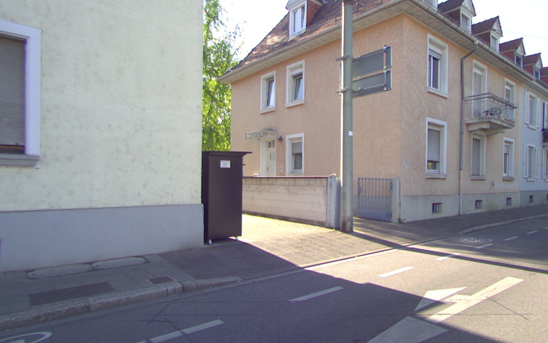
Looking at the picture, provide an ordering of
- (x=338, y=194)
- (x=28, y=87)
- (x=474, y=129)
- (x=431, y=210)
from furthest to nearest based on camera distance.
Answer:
(x=474, y=129)
(x=431, y=210)
(x=338, y=194)
(x=28, y=87)

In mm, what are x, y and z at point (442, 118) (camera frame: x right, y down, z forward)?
(6798, -2057, 13669)

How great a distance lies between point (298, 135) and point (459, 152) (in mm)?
7141

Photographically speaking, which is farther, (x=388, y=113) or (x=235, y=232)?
(x=388, y=113)

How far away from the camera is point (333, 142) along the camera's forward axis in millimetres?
14576

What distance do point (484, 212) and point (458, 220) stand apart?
4047 millimetres

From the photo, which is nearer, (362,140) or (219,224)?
(219,224)

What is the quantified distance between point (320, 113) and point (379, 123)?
3167mm

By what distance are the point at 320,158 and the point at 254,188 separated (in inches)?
143

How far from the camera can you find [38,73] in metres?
5.60

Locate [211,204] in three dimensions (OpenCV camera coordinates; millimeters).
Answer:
(-1357, 688, 7501)

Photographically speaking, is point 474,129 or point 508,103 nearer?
point 474,129

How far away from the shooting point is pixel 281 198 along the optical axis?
1180 cm

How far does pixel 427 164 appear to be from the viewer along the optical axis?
13.0 meters

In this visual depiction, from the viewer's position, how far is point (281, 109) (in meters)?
17.3

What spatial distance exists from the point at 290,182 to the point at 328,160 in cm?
387

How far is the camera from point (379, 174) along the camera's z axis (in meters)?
12.7

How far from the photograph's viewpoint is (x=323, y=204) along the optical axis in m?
10.2

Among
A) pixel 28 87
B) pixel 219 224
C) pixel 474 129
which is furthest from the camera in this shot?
pixel 474 129

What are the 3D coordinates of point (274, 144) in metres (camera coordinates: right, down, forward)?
(0.01, -1.34, 18.25)

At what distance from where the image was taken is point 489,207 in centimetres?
1664

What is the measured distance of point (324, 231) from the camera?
9.11 meters

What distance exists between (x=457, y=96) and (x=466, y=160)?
2.81 metres
